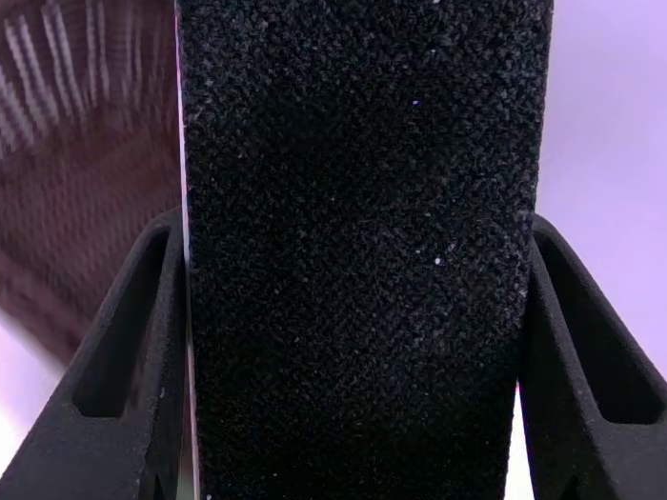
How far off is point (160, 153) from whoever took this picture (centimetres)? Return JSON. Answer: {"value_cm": 39.3}
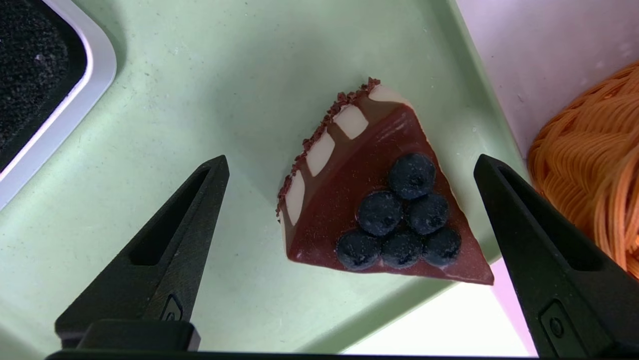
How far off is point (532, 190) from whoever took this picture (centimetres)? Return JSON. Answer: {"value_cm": 9.4}
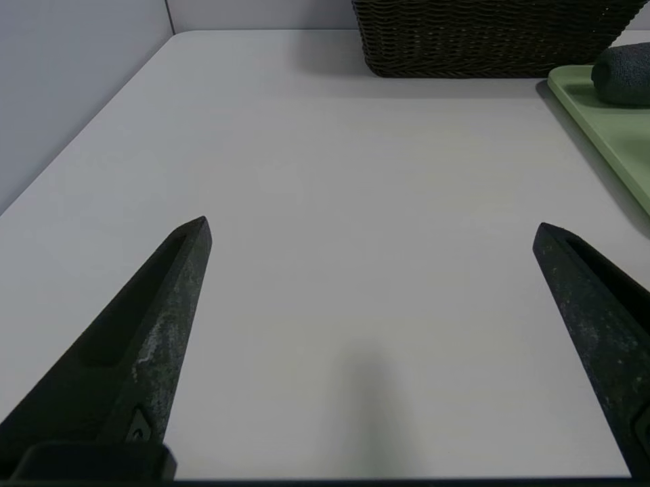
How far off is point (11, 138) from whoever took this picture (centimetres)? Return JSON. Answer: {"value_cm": 31.3}
